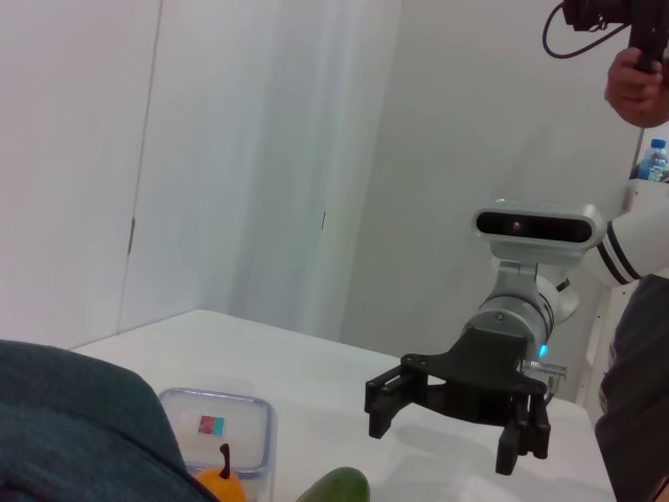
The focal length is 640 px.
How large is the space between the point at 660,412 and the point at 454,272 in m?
0.681

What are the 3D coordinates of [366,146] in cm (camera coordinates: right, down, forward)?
(9.9, -27.5, 163.2)

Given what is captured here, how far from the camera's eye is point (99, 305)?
740 mm

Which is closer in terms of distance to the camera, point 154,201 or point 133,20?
point 133,20

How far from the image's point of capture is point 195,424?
1.948 feet

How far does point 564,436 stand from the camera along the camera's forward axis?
74.2 cm

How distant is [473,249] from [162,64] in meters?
1.133

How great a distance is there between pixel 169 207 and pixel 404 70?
3.333 ft

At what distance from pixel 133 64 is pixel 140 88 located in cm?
3.0

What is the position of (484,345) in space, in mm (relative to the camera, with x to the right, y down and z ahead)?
(111, 65, 452)

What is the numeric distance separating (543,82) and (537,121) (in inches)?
3.84

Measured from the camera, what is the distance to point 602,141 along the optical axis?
161.4 centimetres

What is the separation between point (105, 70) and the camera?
0.654 m

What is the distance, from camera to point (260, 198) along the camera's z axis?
1097 millimetres

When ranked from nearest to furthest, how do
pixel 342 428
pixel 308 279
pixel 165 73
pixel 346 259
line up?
pixel 342 428, pixel 165 73, pixel 308 279, pixel 346 259

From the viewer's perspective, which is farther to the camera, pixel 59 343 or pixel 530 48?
pixel 530 48

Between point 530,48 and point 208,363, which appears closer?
point 208,363

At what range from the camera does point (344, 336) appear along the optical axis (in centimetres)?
177.8

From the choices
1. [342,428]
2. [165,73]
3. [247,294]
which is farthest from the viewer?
[247,294]

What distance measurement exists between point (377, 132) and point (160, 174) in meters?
0.989

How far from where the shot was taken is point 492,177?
1.667m

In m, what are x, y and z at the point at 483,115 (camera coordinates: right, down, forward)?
(0.401, -0.357, 1.649)

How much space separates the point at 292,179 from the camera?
1211 millimetres
